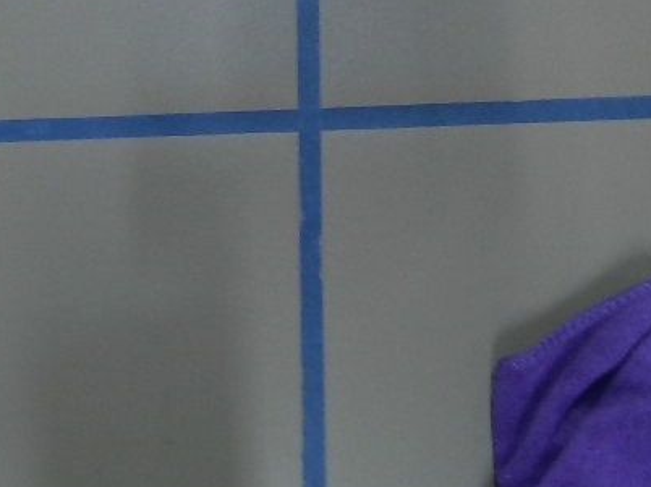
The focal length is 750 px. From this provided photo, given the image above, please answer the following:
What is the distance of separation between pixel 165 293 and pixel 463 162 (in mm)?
152

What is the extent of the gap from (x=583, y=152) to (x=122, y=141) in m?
0.216

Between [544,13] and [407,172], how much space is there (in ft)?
0.323

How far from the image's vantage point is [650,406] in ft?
1.135

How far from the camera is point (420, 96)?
0.354 m

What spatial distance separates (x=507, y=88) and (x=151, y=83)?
0.551ft

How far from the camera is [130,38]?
13.88 inches

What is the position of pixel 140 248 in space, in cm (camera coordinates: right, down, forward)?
(-8.8, 0.2, 34.9)

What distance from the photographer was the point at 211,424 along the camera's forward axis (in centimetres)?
34.7

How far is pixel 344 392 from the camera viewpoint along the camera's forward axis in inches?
13.74

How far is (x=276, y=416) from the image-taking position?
348mm

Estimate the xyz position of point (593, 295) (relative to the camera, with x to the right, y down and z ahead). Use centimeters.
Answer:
(12.3, 2.4, 35.4)

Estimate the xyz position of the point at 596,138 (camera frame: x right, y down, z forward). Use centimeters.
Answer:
(12.5, -4.9, 35.6)

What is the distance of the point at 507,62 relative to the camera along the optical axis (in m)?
0.356

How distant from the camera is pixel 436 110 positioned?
0.354m

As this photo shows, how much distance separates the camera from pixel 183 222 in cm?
35.0

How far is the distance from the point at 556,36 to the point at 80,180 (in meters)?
0.234

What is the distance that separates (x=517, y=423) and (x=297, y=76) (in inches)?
7.45
